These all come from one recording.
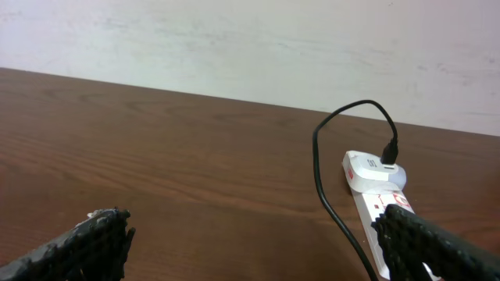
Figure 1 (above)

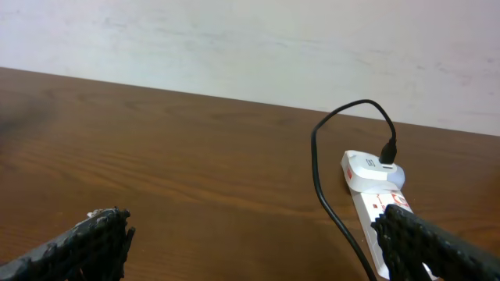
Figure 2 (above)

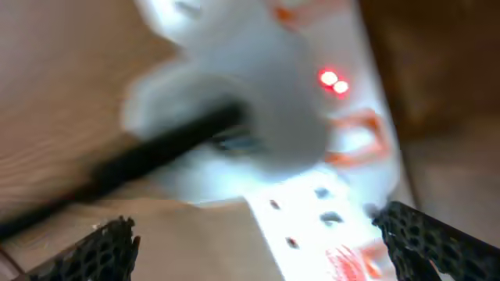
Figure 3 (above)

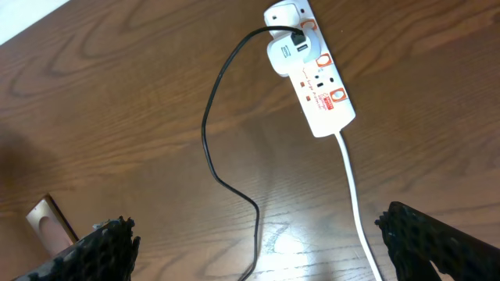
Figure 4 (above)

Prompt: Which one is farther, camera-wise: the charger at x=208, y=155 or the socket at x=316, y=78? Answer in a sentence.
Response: It would be the charger.

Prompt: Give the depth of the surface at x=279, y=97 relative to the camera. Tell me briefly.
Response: Somewhere near 40.3 cm.

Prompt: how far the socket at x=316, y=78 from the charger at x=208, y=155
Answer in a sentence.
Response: It's about 21.0 cm.

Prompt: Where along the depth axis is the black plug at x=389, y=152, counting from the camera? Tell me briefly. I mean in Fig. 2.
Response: Approximately 33.4 cm.

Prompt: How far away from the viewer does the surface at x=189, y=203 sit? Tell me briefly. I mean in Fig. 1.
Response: Approximately 32.3 cm.

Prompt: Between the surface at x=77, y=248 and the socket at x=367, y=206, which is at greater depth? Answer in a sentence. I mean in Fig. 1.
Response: The socket at x=367, y=206, it's more distant.

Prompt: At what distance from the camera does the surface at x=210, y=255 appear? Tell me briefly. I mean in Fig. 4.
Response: About 44.7 cm from the camera.

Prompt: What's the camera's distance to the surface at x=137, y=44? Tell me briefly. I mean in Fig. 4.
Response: About 45.9 cm.

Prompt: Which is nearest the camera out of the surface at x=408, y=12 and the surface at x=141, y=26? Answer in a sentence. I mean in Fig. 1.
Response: The surface at x=408, y=12 is nearer.

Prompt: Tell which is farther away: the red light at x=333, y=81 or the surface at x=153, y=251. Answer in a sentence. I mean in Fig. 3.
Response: I think the surface at x=153, y=251.

